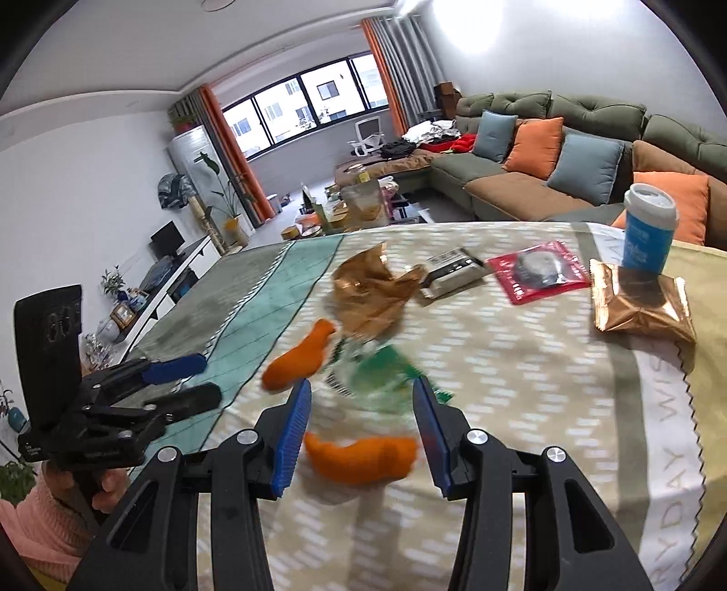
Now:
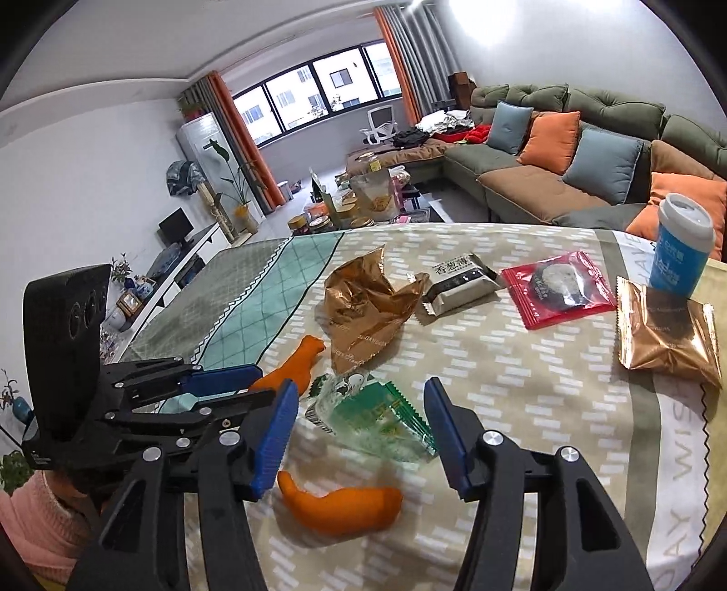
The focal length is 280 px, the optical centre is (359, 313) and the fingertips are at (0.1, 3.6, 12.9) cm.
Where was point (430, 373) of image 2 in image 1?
[431, 344]
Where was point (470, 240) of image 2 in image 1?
[459, 236]
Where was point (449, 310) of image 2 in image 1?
[442, 294]
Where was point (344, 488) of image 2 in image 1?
[366, 439]
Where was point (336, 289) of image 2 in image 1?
[343, 281]
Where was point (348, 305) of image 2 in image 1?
[355, 293]
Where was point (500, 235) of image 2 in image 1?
[485, 231]
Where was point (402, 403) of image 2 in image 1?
[411, 366]
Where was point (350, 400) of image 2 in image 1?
[364, 365]
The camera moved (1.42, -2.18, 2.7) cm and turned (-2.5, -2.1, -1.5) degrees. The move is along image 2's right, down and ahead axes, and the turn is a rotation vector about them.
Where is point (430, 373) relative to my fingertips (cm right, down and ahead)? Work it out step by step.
Match in image 1: (431, 344)
Lens distortion: small
Without the rotation = (431, 344) rotated by (2.5, 2.1, 1.5) degrees = (441, 334)
Parallax in y = 334 - 373 = -39 px
Pixels from centre = 334 - 313 = 21 px
Depth = (focal length * move down - pixels from centre * move ahead) / parallax = (280 * (-2.18) - 21 * 2.7) / (-39) = (-610.4 - 56.7) / (-39) = -667.1 / (-39) = 17.1 cm
Right of the camera ≈ 4.5 cm
Down from the camera ≈ 3.9 cm
Offset = (right, down, depth) - fingertips = (4.5, 3.9, 17.1) - (0.1, 3.6, 12.9) = (4.4, 0.3, 4.2) cm
Is that point where the fingertips would close? no
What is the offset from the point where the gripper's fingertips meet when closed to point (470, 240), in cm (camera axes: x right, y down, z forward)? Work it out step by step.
Match in image 1: (459, 236)
Lens distortion: small
Without the rotation = (459, 236) rotated by (2.5, 2.1, 1.5) degrees = (474, 224)
Parallax in y = 224 - 240 = -16 px
Pixels from centre = 224 - 313 = -89 px
Depth = (focal length * move down - pixels from centre * move ahead) / parallax = (280 * (-2.18) - (-89) * 2.7) / (-16) = (-610.4 - (-240.3)) / (-16) = -370.1 / (-16) = 23.1 cm
Right of the camera ≈ 9.9 cm
Down from the camera ≈ -6.5 cm
Offset = (right, down, depth) - fingertips = (9.9, -6.5, 23.1) - (0.1, 3.6, 12.9) = (9.8, -10.1, 10.2) cm
Is that point where the fingertips would close? no
